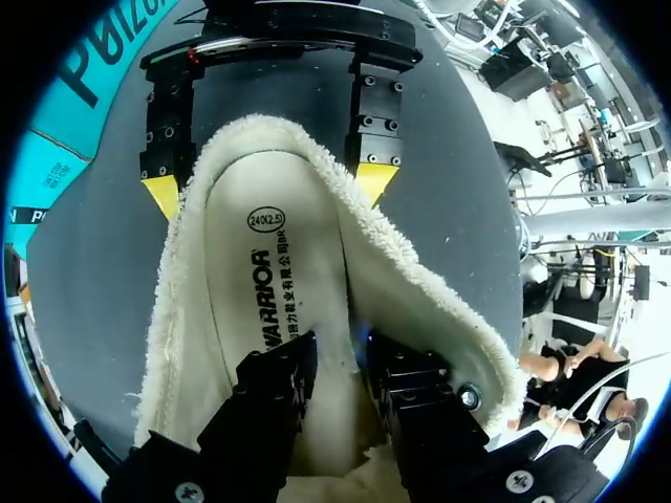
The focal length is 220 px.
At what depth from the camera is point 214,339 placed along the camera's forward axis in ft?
0.288

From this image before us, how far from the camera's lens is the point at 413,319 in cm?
8.5

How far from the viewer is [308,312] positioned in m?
0.100

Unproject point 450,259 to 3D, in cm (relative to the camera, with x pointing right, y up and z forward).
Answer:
(7.3, 0.0, 14.3)

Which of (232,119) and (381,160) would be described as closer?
(381,160)

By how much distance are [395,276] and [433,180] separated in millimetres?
100

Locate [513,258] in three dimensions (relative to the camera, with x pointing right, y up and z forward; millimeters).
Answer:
(153, 1, 160)

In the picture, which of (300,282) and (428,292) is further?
(300,282)

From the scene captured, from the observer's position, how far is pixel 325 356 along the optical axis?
103 mm

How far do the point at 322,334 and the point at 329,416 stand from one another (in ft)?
0.182

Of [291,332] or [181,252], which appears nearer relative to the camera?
[181,252]

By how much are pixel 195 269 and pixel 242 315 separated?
3.2 centimetres

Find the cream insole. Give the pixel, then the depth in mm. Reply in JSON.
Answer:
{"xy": [262, 272], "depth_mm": 94}

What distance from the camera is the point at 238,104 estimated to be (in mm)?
111

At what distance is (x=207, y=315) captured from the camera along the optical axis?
8.4 cm

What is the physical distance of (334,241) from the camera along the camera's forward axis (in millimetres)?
97

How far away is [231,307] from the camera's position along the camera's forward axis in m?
0.093

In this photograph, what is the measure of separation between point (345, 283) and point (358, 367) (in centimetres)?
4.6
